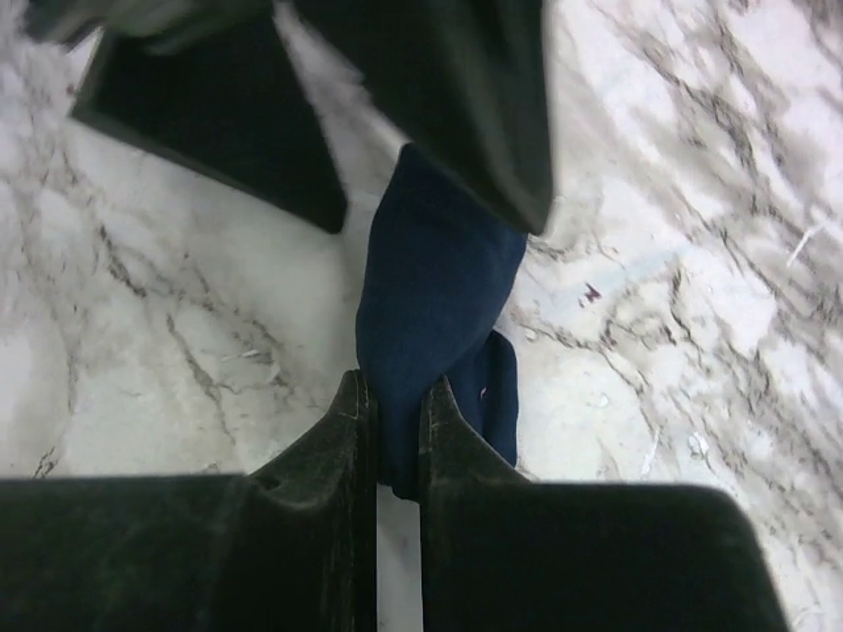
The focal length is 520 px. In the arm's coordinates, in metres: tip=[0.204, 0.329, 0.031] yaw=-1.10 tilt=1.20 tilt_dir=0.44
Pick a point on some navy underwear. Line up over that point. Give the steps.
Navy underwear: at (434, 283)
Spot straight below the gripper: (405, 387)
Offset right in the image ≈ 0.007 m
Offset up in the image ≈ 0.022 m
Image right, in the arm's axes = (cos(yaw), sin(yaw)) = (cos(-1.10), sin(-1.10)) = (0.454, -0.891)
Image up, in the arm's axes = (-sin(yaw), cos(yaw)) = (0.891, 0.454)
Move = offset right × image right + offset up × image up = 0.007 × (0.454, -0.891) + 0.022 × (0.891, 0.454) = (0.023, 0.004) m
Goal = tip + move = (0.204, 0.329) + (0.023, 0.004) = (0.227, 0.333) m
Length of the move = √(0.023² + 0.004²) = 0.023 m
Lined up before the move (within 0.02 m)? 0.023 ≥ 0.02, so no
